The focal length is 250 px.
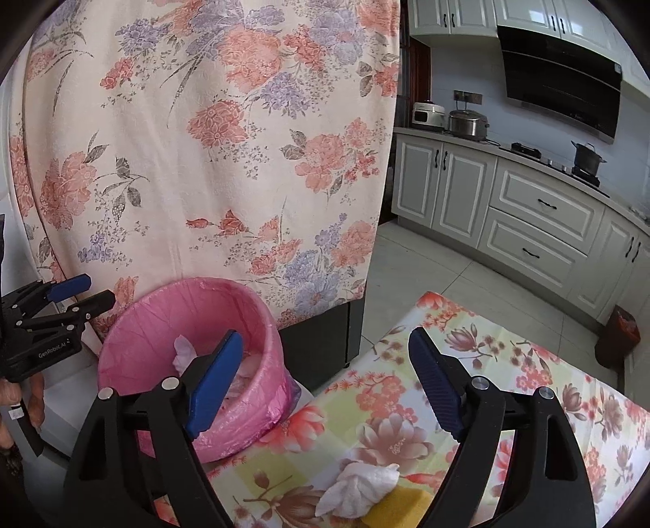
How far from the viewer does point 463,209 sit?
1.445m

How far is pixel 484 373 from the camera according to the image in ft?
0.869

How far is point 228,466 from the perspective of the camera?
0.188 meters

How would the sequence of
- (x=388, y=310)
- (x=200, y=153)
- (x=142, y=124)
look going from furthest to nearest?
1. (x=388, y=310)
2. (x=200, y=153)
3. (x=142, y=124)

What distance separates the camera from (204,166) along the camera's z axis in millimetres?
304

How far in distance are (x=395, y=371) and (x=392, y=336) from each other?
58mm

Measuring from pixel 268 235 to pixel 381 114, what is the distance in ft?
1.134

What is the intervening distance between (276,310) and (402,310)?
2.917ft

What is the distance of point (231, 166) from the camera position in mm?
316

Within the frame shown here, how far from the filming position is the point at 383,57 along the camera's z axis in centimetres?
37.2

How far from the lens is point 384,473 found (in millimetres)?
152

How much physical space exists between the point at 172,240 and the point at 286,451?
32.1cm

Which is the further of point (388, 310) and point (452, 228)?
point (452, 228)

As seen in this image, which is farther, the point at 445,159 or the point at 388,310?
the point at 445,159

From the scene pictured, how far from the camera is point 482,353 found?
0.955 feet

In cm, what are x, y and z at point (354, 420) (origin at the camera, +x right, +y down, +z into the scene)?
(3.1, 16.7, 23.9)

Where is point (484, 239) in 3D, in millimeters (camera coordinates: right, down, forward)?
(1030, -188, 1403)

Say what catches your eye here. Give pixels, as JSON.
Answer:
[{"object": "adjacent yellow sponge", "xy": [400, 508]}]
